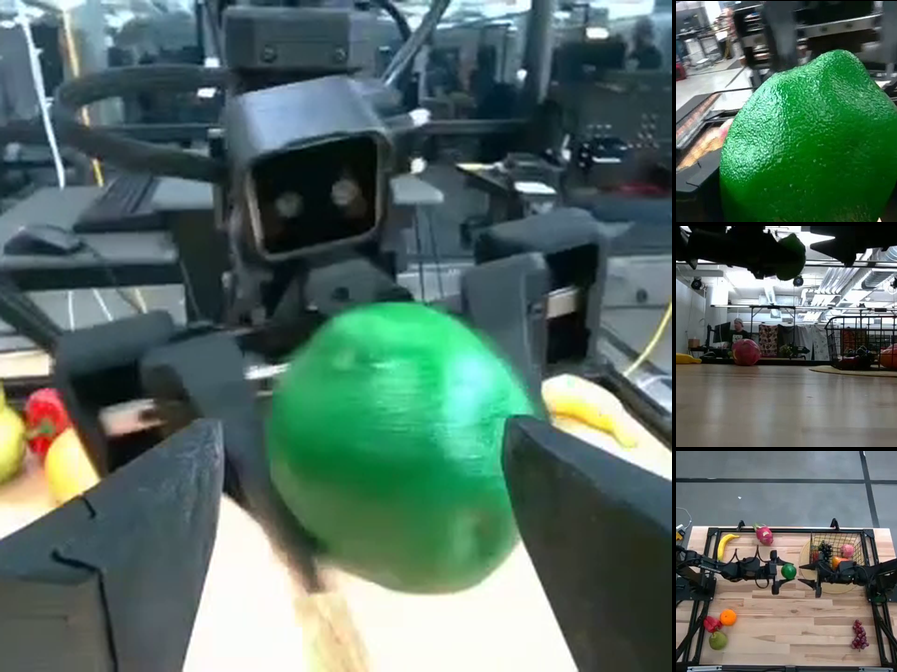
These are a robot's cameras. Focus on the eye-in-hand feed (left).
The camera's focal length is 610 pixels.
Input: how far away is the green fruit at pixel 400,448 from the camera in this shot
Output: Close to 5.3 inches.
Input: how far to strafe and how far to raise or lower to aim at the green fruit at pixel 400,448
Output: Approximately 0.3 inches right and 0.6 inches down.
